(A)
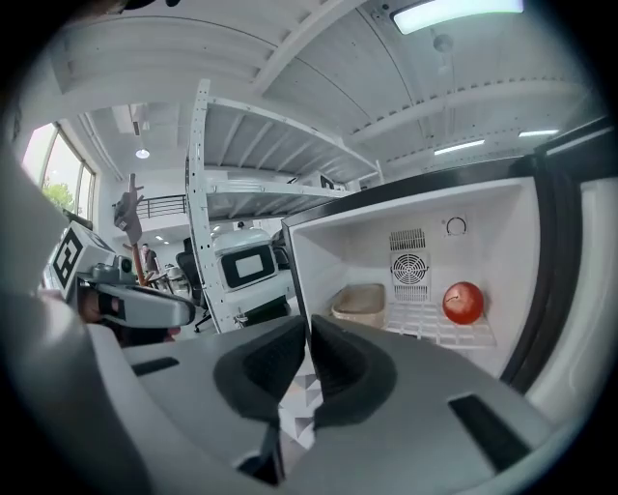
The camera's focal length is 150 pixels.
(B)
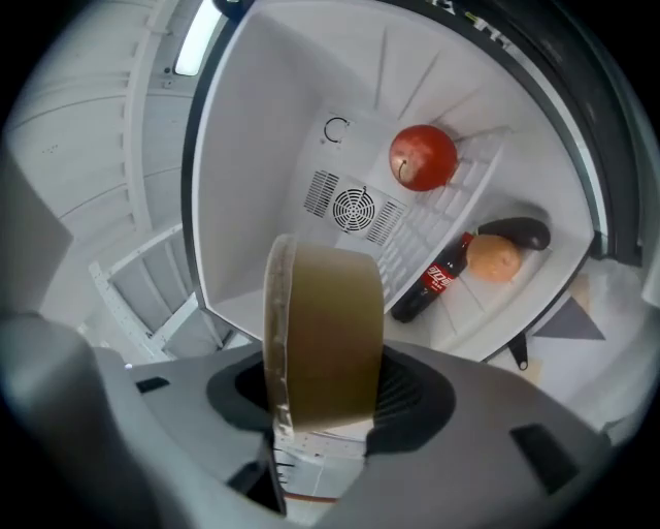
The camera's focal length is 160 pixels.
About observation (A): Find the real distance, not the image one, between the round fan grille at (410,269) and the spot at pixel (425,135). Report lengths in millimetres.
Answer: The 3D distance between the round fan grille at (410,269) and the spot at pixel (425,135) comes to 3691 mm.
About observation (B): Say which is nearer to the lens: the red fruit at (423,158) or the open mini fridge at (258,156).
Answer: Of the red fruit at (423,158) and the open mini fridge at (258,156), the one in front from the camera's view is the red fruit.
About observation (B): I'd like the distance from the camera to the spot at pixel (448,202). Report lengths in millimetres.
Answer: The spot at pixel (448,202) is at a depth of 141 mm.
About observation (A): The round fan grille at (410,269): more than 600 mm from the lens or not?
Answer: no
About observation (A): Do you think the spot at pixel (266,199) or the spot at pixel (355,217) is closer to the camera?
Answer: Looking at the spot at pixel (266,199) and the spot at pixel (355,217), the camera sits closer to the spot at pixel (355,217).
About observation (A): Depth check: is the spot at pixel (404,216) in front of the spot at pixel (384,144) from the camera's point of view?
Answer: yes
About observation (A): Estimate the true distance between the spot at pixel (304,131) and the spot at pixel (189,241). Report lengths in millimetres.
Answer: The straight-line distance between the spot at pixel (304,131) and the spot at pixel (189,241) is 1511 mm.
